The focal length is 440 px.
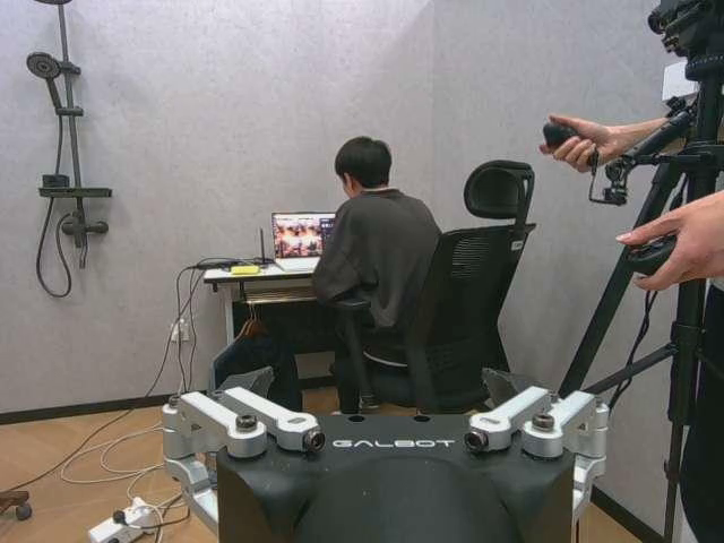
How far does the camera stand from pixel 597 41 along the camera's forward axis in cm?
138.5

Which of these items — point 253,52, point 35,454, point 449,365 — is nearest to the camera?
point 449,365

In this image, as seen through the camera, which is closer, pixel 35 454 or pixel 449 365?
pixel 449 365

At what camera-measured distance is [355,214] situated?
4.745 feet

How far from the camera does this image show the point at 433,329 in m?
1.291

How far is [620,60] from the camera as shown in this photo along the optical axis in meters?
1.310

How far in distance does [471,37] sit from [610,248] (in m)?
1.275

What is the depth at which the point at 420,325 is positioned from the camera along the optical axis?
1.236 metres

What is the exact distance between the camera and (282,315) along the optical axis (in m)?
1.975

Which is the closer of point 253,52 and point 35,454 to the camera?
point 35,454

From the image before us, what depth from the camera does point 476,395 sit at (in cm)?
141.1

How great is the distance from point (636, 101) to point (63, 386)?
2.661 metres

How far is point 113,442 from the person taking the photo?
195.1 cm

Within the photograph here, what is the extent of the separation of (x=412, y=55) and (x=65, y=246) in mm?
2043

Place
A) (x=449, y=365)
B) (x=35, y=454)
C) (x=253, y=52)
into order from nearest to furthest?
(x=449, y=365) < (x=35, y=454) < (x=253, y=52)

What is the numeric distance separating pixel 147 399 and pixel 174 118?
1.440m

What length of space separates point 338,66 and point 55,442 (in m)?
2.276

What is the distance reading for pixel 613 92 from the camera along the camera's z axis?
1.343 metres

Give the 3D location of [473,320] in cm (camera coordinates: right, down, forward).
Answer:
(35.8, 14.4, 133.8)

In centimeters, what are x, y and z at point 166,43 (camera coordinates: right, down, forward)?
(-90.3, -110.4, 210.4)

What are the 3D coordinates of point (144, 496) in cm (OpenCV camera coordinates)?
(-76.4, 80.8, 158.5)

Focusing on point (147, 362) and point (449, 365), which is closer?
point (449, 365)

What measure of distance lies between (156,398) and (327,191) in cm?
141.5
